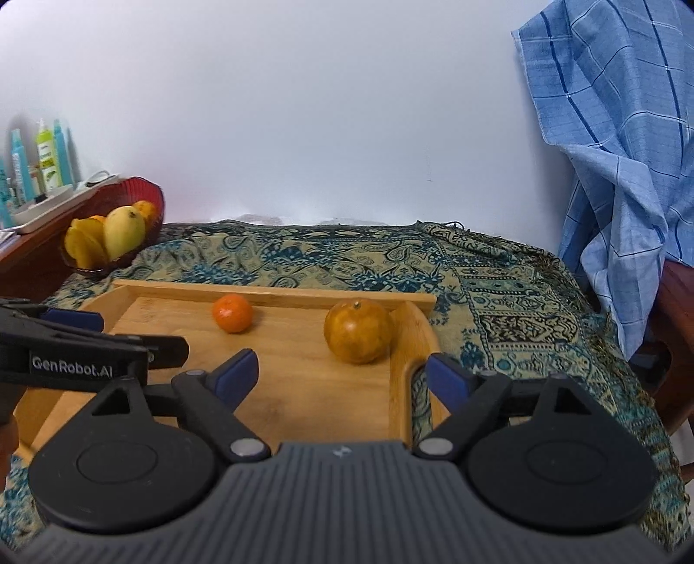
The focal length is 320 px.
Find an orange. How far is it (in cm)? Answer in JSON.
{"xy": [358, 332], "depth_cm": 23.2}
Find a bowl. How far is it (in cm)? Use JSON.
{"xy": [143, 195], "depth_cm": 51.2}
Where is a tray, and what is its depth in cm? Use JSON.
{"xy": [303, 391], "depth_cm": 23.1}
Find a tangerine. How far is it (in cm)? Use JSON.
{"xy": [233, 313], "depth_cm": 27.5}
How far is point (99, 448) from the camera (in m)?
0.045
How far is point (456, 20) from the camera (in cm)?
40.0
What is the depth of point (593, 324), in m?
0.294
